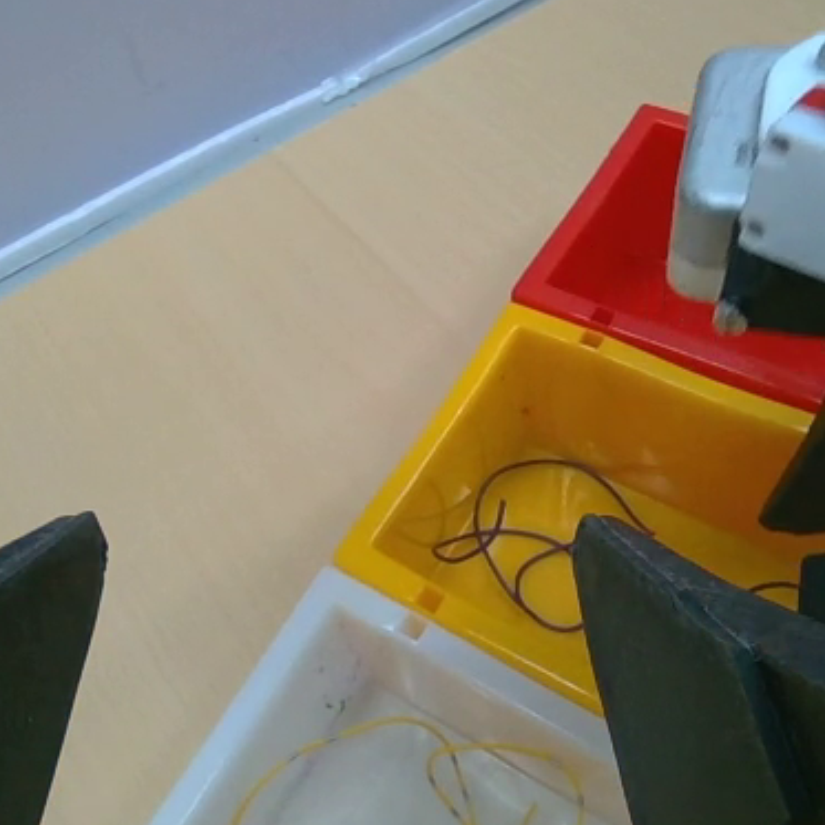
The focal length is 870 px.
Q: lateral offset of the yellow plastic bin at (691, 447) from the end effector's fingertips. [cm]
right: 12.1 cm
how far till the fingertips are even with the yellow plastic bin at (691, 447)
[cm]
about 11.1 cm
